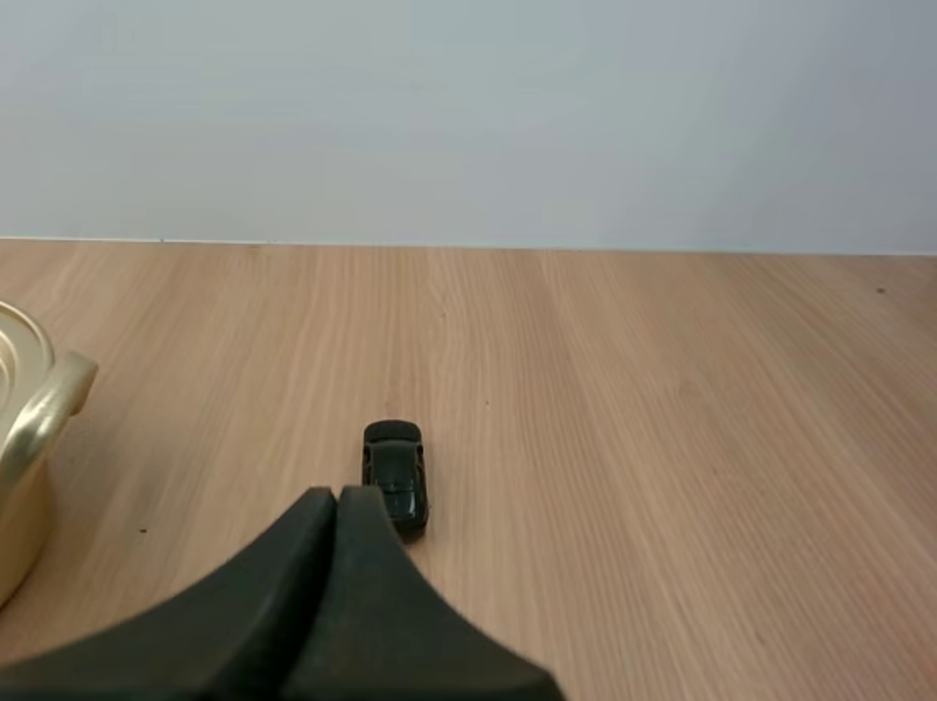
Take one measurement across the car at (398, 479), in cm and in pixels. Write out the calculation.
True size ≈ 2.8 cm
Opposite edges: (362, 482), (425, 477)
Apparent size = √((425 - 362)² + (482 - 477)²) = 63 px
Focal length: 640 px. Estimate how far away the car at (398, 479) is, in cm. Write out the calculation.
Distance = focal length × true size / apparent size = 640 × 2.8 / 63 = 28.4 cm
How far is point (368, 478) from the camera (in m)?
0.28
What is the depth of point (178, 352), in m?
0.37
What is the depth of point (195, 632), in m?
0.06
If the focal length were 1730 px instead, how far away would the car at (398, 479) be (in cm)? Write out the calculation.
Distance = focal length × true size / apparent size = 1730 × 2.8 / 63 = 76.9 cm
